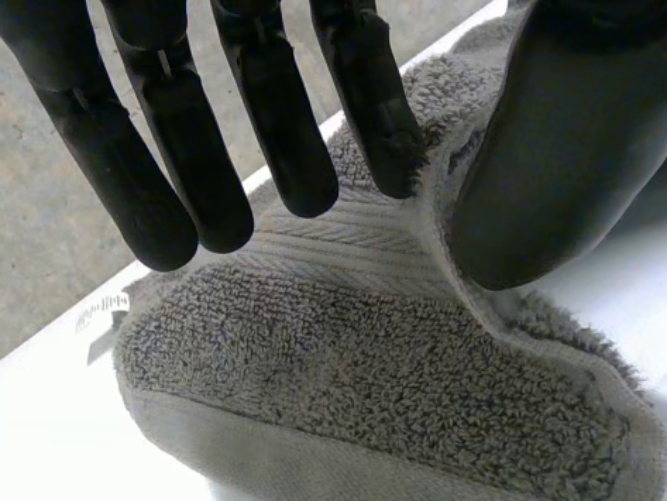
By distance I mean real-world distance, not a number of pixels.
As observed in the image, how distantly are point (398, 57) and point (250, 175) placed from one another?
236 mm

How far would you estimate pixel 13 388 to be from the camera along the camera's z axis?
0.448m

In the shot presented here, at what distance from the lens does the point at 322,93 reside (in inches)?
25.49

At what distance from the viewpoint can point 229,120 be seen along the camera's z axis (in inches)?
23.93

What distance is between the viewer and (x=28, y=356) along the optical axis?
1.641ft

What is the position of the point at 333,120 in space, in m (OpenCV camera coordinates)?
(0.000, -0.148, 0.636)

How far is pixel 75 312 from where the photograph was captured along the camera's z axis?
0.543 m

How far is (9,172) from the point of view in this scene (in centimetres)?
52.8

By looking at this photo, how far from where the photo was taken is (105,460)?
0.302 metres

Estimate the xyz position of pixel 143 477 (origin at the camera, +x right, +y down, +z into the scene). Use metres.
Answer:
(-0.097, 0.116, 0.277)

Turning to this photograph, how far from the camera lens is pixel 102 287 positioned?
1.860 feet

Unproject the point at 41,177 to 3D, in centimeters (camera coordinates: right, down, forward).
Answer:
(-28.9, -7.3, 54.0)

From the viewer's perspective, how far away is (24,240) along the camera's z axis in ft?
1.775

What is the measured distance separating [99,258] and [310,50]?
329 millimetres
